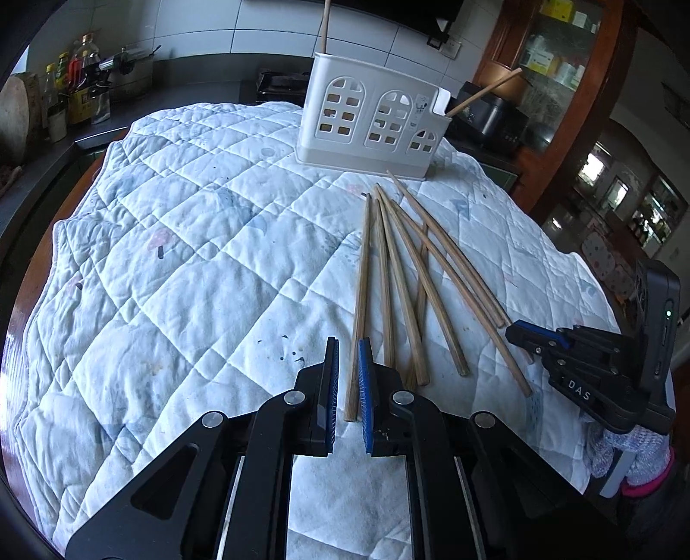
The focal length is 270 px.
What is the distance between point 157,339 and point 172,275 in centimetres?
5.2

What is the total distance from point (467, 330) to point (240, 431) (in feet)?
0.599

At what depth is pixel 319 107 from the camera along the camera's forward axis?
255 millimetres

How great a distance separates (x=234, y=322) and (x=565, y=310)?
378 mm

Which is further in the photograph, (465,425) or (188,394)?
(188,394)

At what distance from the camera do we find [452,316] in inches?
7.97

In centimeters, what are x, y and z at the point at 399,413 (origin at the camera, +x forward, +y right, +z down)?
(7.4, 1.6, 4.2)

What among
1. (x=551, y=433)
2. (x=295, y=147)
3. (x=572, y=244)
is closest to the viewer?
(x=551, y=433)

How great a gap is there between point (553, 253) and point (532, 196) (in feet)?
2.649

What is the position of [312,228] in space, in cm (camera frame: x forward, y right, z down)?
(23.0, -3.2, -4.4)

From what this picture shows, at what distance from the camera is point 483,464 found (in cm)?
5.0

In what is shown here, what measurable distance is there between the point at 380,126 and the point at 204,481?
0.345 m

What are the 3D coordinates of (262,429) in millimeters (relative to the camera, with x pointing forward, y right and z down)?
(64, -24, 43)

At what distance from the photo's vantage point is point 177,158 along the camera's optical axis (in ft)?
0.860

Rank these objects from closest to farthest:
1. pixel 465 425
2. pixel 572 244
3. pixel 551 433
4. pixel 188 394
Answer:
pixel 465 425, pixel 188 394, pixel 551 433, pixel 572 244

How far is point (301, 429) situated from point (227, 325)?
103 millimetres

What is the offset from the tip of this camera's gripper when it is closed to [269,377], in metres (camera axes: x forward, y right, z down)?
(0.008, -0.044, 0.021)

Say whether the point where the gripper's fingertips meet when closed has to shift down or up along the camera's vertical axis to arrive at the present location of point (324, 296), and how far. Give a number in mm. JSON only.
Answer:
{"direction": "up", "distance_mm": 22}

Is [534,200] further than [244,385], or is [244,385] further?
[534,200]

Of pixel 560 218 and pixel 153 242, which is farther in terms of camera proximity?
pixel 560 218

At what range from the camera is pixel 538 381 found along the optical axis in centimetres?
18.2

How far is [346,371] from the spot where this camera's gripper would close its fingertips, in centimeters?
3.1

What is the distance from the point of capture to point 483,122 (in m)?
0.817

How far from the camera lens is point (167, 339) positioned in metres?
0.134

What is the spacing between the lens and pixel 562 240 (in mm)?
2724

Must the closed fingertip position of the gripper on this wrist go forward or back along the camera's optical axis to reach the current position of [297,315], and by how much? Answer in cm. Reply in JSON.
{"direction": "forward", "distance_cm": 3.9}

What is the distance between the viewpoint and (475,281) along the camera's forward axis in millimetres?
235
